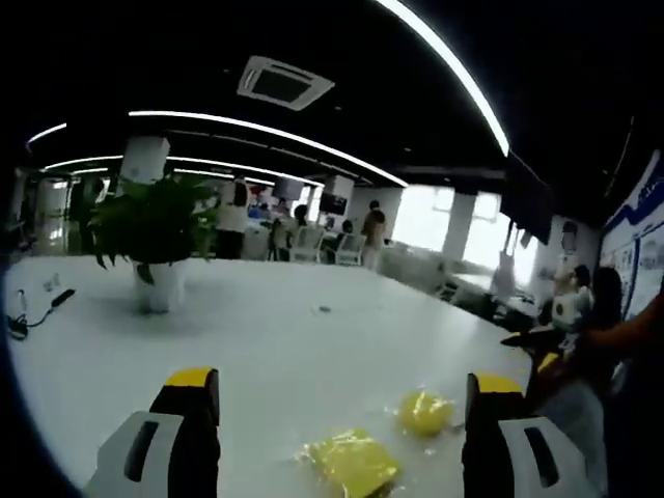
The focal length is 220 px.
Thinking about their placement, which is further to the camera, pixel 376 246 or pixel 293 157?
pixel 293 157

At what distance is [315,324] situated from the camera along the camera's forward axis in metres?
0.559

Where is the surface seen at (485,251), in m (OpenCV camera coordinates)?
(3.055, -0.405, 4.025)

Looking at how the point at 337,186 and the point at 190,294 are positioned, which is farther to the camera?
the point at 337,186

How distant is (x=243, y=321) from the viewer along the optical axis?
47.7cm

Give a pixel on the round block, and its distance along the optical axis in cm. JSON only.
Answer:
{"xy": [425, 412], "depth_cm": 24.9}

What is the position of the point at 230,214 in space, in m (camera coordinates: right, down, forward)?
(-1.293, -0.646, 2.237)

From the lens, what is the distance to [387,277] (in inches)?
56.47

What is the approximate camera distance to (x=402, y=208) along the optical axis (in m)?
5.641

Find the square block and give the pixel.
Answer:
[351, 462]

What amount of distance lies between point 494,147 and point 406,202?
312.4 cm

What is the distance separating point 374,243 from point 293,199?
156.4 cm

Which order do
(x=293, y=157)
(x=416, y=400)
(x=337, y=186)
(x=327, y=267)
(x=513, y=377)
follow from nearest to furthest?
(x=416, y=400) < (x=513, y=377) < (x=327, y=267) < (x=293, y=157) < (x=337, y=186)

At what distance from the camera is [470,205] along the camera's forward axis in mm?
4291

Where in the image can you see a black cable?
(18, 327)

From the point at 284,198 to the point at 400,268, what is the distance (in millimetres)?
2558

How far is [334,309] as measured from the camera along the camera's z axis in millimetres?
678

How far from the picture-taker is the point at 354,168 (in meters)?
5.607

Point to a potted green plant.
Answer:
(154,239)

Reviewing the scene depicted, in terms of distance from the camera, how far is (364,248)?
3710 mm

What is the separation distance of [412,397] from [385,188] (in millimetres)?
6382
